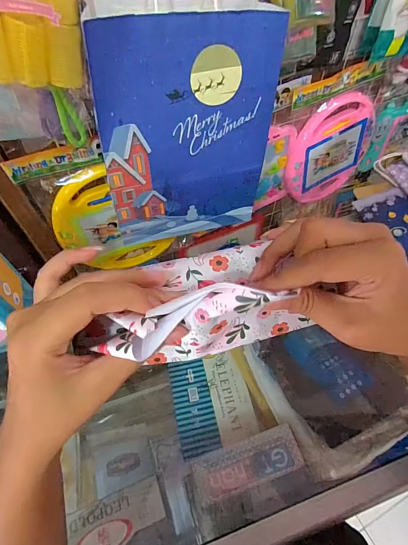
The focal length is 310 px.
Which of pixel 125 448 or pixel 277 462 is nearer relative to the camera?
pixel 277 462

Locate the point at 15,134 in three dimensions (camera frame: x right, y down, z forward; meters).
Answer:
(-0.299, -0.219, 0.492)

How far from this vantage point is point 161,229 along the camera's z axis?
562 millimetres

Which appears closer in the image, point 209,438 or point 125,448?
point 209,438

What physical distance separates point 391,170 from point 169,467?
75.7 cm

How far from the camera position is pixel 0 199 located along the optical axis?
56.6 cm

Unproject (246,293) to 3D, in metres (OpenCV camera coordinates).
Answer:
(0.023, 0.011, 0.160)

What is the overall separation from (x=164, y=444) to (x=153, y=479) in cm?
26.8

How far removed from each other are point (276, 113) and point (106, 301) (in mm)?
684

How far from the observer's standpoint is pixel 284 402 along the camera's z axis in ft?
1.714

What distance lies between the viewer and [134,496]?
425 millimetres

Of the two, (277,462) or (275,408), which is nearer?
(277,462)

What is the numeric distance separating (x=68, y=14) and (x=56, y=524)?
502mm

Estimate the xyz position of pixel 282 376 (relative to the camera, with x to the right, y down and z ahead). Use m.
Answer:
(0.139, 0.183, 0.536)

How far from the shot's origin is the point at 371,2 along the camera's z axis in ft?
1.971

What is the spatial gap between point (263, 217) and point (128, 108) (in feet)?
1.968

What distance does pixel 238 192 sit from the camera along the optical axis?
561 mm

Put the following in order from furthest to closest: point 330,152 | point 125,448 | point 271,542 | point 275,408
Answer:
point 330,152
point 125,448
point 275,408
point 271,542

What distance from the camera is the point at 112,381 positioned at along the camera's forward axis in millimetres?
173

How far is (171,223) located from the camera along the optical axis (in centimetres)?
55.7

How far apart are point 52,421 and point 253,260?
15.9cm

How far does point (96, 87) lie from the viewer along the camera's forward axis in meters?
0.362

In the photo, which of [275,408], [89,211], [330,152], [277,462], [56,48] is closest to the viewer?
[56,48]
